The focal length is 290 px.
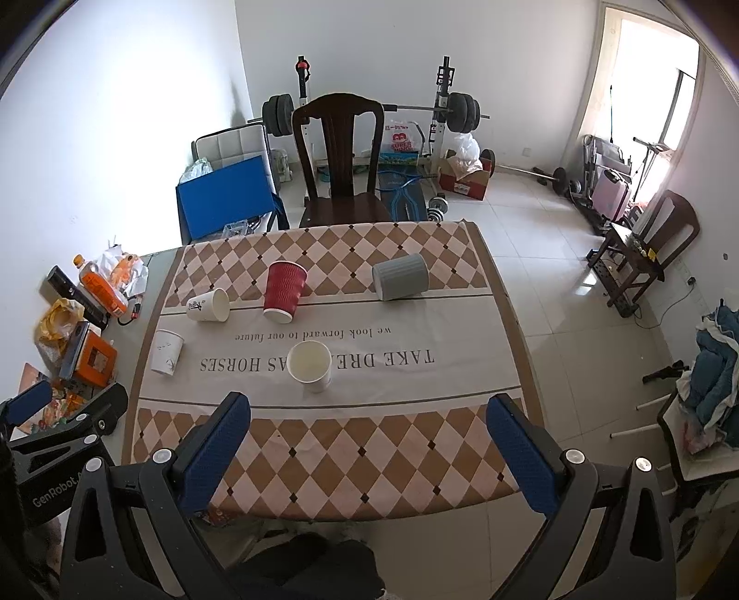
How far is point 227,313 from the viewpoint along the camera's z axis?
598 mm

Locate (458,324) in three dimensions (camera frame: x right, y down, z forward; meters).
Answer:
(0.193, 0.023, 0.582)

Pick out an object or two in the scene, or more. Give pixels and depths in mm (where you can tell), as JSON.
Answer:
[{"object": "grey ribbed cup", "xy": [400, 276], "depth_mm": 560}, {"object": "plain white paper cup", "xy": [310, 365], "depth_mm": 459}, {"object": "red ribbed paper cup", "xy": [284, 290], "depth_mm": 553}, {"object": "bright window", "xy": [665, 83]}, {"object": "barbell rack", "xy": [445, 106], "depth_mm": 1610}, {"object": "thin drawing", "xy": [166, 351], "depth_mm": 491}]

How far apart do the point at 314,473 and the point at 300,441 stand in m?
0.063

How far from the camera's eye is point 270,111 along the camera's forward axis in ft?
4.805

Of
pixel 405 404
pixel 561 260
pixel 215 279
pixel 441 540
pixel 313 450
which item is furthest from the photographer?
pixel 561 260

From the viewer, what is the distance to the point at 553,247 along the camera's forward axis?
1768mm

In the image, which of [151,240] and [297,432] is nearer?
[297,432]

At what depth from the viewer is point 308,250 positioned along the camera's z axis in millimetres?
705

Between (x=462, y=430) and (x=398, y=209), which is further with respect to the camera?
(x=398, y=209)

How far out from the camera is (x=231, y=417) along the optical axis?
0.318 feet

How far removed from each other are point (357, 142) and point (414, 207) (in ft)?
2.768

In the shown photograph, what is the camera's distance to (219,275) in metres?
0.669

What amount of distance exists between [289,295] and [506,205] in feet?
7.028

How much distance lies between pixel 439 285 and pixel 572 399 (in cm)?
115.2

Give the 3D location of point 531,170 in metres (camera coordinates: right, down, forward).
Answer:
(1.694, -1.477, 2.300)

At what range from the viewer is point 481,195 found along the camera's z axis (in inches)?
78.57

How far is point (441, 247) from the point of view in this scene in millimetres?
707
